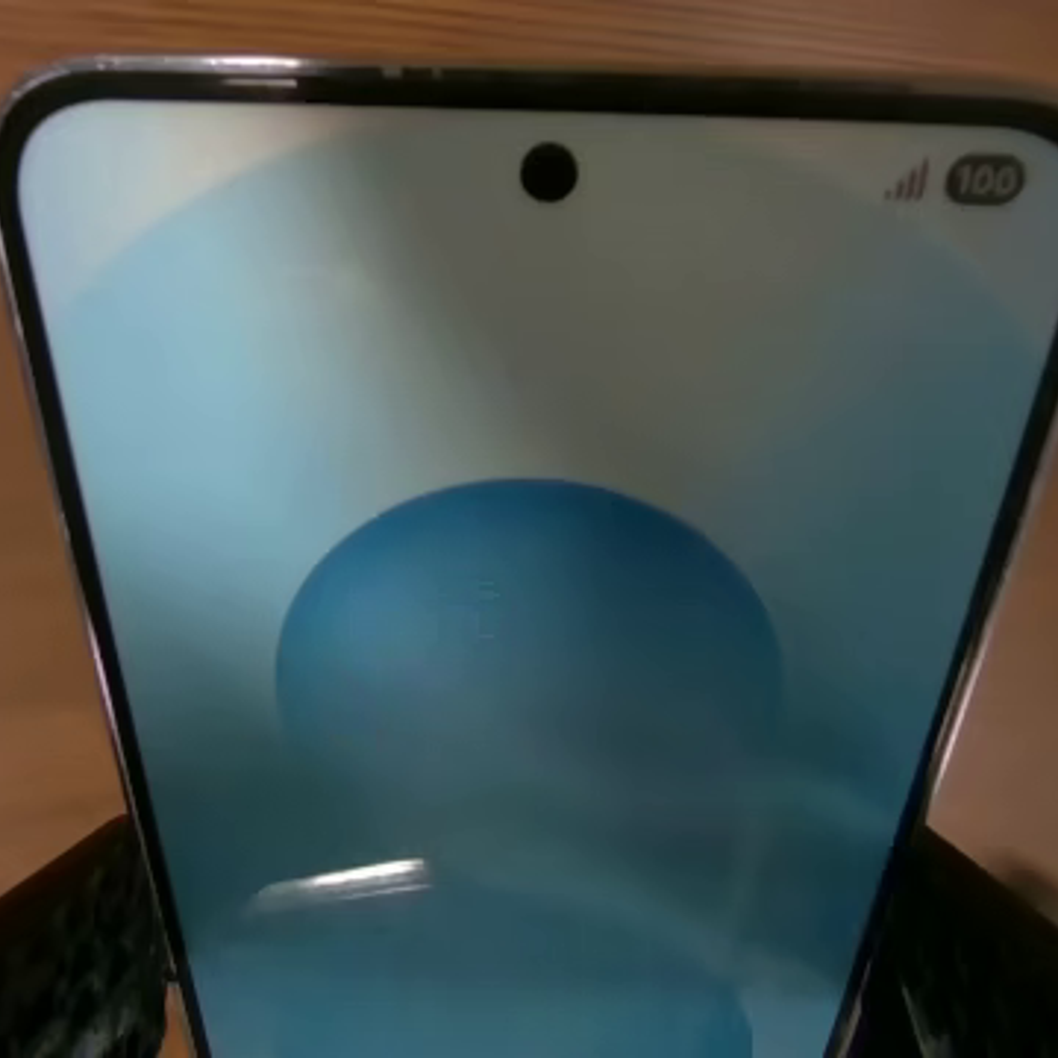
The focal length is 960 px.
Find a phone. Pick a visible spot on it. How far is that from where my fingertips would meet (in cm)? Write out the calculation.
Where the fingertips would meet: at (509, 868), depth ≈ 9.5 cm
Phone: at (553, 365), depth ≈ 6.6 cm
Ahead = object depth - fingertip depth = 6.6 - 9.5 = -2.9 cm
Right of the fingertips ≈ 0.3 cm
Down from the fingertips ≈ -4.5 cm
Straight-line distance = √(ahead² + right² + down²) = √((-2.9)² + 0.3² + (-4.5)²) = 5.4 cm
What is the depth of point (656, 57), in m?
0.212
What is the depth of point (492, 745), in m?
0.081
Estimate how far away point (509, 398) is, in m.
0.067
